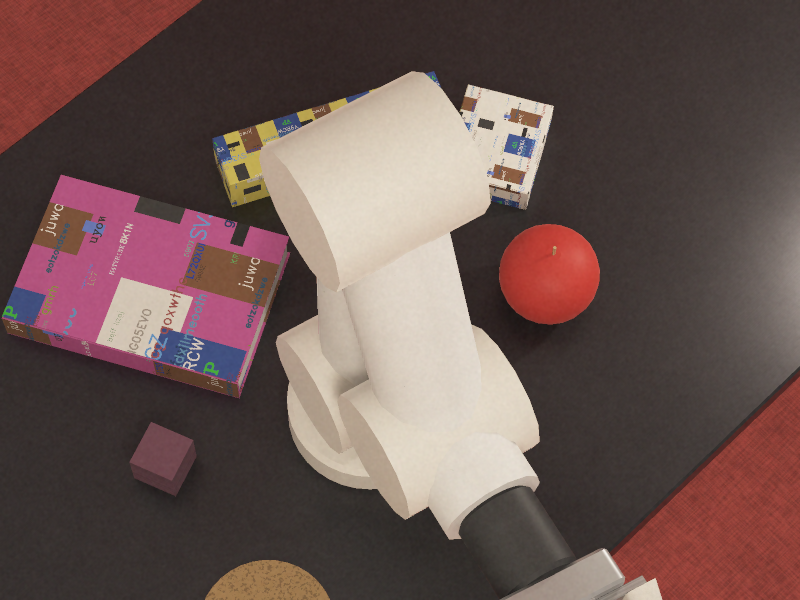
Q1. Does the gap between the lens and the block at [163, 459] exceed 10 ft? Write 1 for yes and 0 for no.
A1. 0

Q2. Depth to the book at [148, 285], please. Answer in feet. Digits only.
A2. 4.8

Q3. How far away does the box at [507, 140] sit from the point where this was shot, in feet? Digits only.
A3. 5.0

